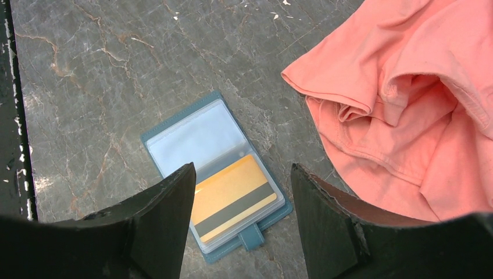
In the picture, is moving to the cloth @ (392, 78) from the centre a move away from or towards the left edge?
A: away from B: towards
A
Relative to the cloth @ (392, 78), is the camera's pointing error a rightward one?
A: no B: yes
A
